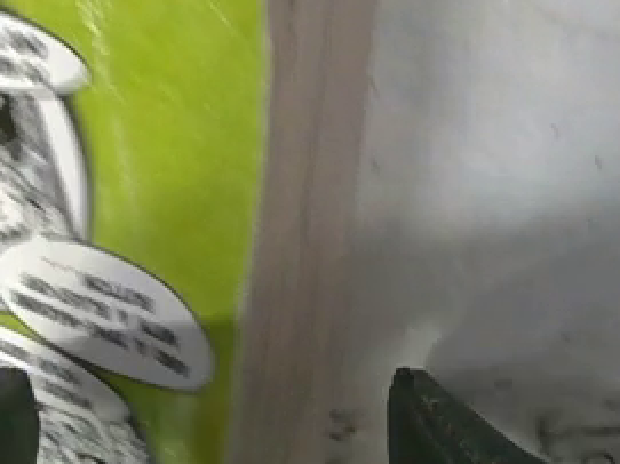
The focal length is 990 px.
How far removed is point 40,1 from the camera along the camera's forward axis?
5.19 inches

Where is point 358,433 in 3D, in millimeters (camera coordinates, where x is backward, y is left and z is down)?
(-165, -8, 33)

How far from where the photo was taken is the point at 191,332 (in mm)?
138

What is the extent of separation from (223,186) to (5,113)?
1.50 inches

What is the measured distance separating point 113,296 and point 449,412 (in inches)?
2.09

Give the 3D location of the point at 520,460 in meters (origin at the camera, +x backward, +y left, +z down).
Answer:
(-0.102, -0.021, 0.023)

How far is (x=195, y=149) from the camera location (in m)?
0.13

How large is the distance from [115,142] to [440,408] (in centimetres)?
5.5

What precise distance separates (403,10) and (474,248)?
35 mm

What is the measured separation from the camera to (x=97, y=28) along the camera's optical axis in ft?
0.42

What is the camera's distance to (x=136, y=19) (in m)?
0.12

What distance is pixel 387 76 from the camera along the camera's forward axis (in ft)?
0.47

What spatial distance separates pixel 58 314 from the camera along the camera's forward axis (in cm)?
15.1

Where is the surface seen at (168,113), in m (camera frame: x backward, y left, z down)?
(-0.128, 0.018, -0.015)

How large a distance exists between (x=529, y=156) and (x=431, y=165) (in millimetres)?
14

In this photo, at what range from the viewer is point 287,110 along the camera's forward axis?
0.13 metres

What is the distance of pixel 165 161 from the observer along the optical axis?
0.427 feet
